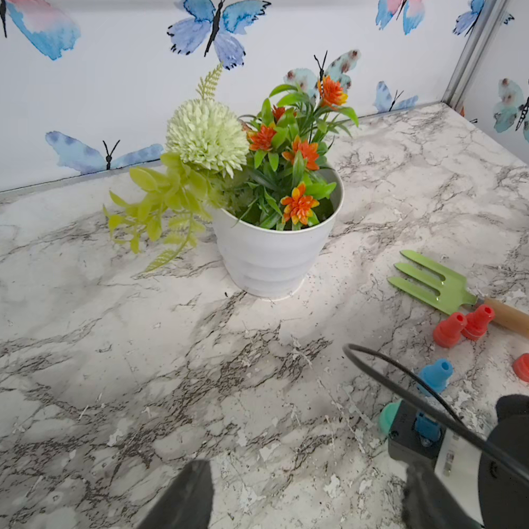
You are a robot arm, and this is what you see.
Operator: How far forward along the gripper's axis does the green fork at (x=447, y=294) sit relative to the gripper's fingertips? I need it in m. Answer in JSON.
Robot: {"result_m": 0.314}
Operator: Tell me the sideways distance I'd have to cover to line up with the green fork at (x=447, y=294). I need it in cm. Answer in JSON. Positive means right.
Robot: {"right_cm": 17.7}
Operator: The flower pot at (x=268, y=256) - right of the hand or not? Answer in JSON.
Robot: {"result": false}
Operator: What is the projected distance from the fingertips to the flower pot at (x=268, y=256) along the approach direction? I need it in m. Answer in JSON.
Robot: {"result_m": 0.228}
